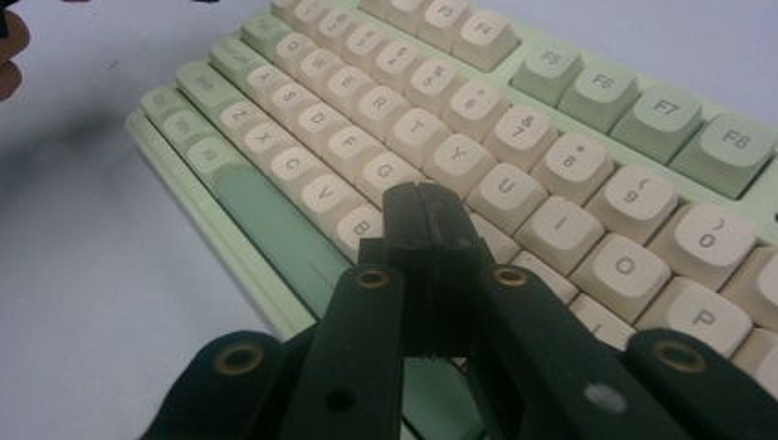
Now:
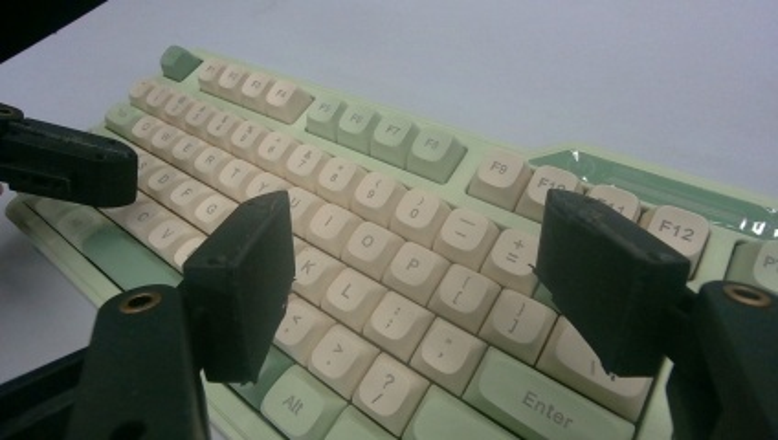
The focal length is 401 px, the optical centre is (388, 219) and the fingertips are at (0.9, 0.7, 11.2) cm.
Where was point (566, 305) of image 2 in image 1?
out of view
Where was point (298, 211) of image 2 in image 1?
[513, 198]
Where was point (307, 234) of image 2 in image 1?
[521, 233]
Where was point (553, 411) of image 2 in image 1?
out of view
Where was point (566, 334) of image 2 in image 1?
out of view
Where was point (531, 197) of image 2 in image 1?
out of view
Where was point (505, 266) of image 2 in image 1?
out of view
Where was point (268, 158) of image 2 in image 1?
[466, 116]
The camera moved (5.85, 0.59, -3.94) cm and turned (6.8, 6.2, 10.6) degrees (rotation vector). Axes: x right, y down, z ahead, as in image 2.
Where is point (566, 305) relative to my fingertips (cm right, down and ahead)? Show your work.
In image 1: out of view, so can't triangulate
Depth by eye ~ 8.8 cm
Right of the camera = (x - centre x) * depth / focal length = (566 - 388) * 8.8 / 401 = 3.9 cm
Down from the camera = (y - centre y) * depth / focal length = (305 - 219) * 8.8 / 401 = 1.9 cm
Offset = (right, down, depth) - fingertips = (3.9, 1.9, 8.8) - (0.9, 0.7, 11.2) = (3.0, 1.2, -2.4) cm
Would closing now pinch that exact spot? maybe
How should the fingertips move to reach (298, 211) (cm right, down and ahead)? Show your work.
In image 1: (513, 198)
Lens distortion: small
With the camera's turn undone = (513, 198) rotated by (-6.8, -6.2, -10.6) degrees = (465, 227)
Shift in x = 465 - 298 = 167 px
Pixels from centre = 465 - 388 = 77 px
Depth = (focal length * move right - pixels from centre * move ahead) / shift = (401 * 5.85 - 77 * (-3.94)) / 167 = (2345.85 - (-303.38)) / 167 = 2649.23 / 167 = 15.9 cm
Right of the camera = (x - centre x) * depth / focal length = (298 - 388) * 15.9 / 401 = -3.6 cm
Down from the camera = (y - centre y) * depth / focal length = (211 - 219) * 15.9 / 401 = -0.3 cm
Offset = (right, down, depth) - fingertips = (-3.6, -0.3, 15.9) - (0.9, 0.7, 11.2) = (-4.5, -1.0, 4.7) cm
Would closing now pinch that exact spot? no
